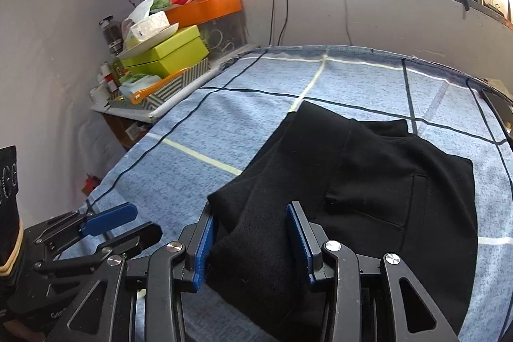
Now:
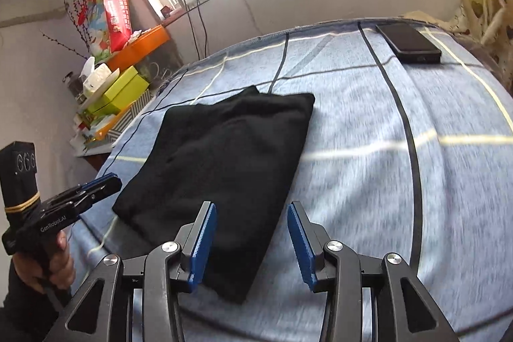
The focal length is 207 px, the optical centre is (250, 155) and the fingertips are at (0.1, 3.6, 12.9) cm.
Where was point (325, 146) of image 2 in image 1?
[479, 231]
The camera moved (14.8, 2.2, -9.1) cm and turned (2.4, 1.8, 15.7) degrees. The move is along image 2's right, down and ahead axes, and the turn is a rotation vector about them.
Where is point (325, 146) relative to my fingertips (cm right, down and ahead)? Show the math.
Same point in image 1: (479, 231)
Lens distortion: too large to triangulate
Depth by eye ≈ 18.0 cm
Right of the camera ≈ 6.9 cm
Down from the camera ≈ -0.8 cm
Offset = (right, down, depth) - fingertips = (6.9, -0.8, 18.0) - (0.1, 3.6, 12.9) = (6.8, -4.4, 5.1) cm
Between the fingers? no
